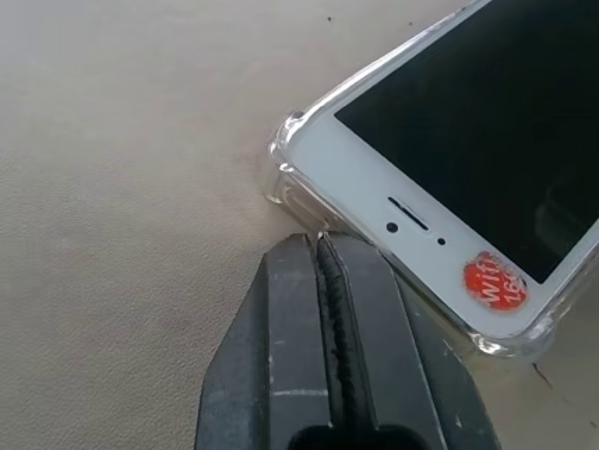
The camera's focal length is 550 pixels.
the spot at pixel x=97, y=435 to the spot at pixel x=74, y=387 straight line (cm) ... 1
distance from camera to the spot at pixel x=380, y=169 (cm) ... 11
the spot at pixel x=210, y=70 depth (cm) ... 13
